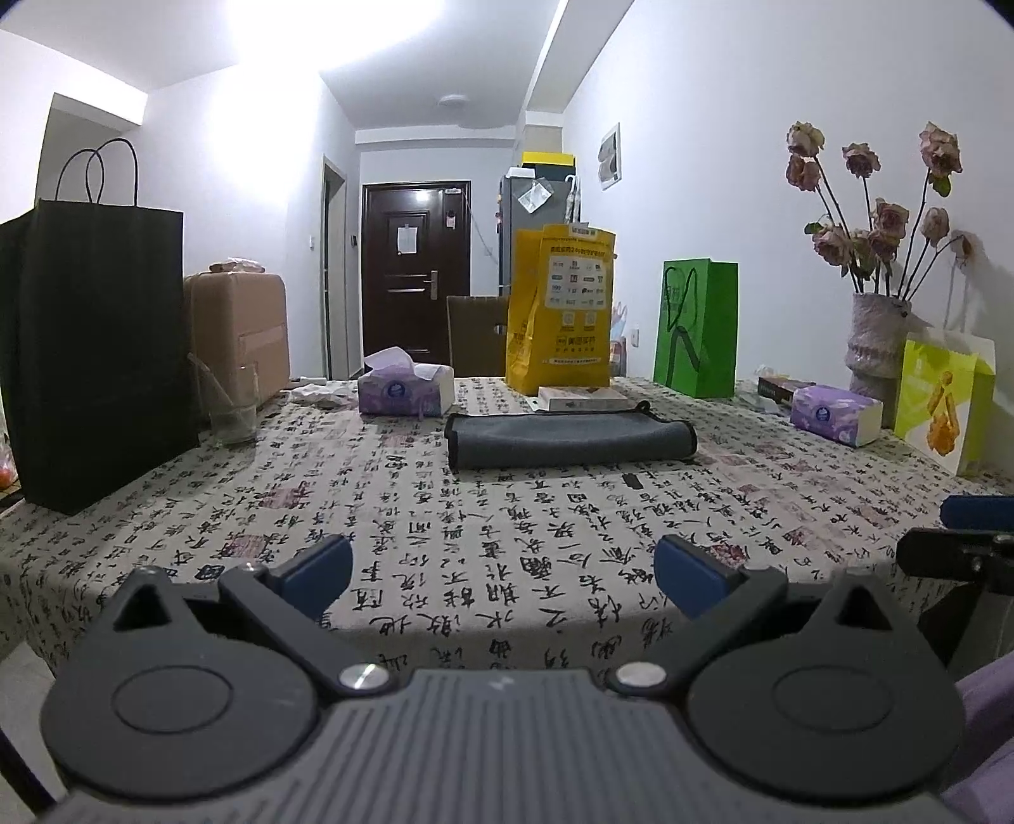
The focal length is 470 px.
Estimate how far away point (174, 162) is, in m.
2.41
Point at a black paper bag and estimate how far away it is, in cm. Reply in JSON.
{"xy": [114, 319], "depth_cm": 38.8}
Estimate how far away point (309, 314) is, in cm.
335.5
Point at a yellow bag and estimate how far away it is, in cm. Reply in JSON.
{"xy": [561, 284], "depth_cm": 80.2}
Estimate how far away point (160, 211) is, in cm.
43.6
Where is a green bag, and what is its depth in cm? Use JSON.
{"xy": [695, 353], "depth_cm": 86.6}
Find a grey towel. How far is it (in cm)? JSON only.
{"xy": [544, 438], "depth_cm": 52.8}
